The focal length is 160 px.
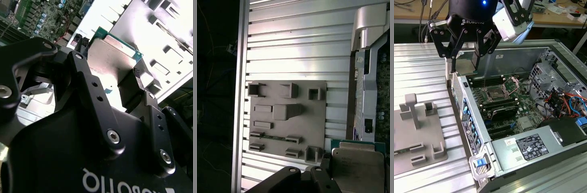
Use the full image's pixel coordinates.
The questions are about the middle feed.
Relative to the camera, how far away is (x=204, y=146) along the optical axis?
4.705ft

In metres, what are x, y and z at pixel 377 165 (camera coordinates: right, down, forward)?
(0.074, 0.061, 0.146)

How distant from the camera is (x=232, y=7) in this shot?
1.41m

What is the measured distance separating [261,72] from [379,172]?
30.4 cm

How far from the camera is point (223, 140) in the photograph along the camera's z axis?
1.38 m

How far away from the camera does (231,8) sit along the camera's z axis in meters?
1.41

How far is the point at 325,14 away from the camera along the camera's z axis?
0.34m

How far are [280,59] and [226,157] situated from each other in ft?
4.25

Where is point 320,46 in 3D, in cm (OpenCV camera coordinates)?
(5.6, -10.4, 34.0)

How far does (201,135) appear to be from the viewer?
4.753ft

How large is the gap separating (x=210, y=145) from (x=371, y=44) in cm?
157.9

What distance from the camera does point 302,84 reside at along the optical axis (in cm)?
34.7

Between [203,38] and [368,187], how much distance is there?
1765 millimetres

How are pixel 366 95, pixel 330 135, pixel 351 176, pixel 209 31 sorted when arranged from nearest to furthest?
pixel 351 176 < pixel 366 95 < pixel 330 135 < pixel 209 31

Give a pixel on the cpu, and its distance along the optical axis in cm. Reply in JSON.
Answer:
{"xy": [357, 169], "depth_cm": 14.8}

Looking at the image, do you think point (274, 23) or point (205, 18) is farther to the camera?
point (205, 18)

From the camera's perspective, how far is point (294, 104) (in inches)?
11.92

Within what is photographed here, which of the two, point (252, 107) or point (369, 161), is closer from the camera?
point (369, 161)
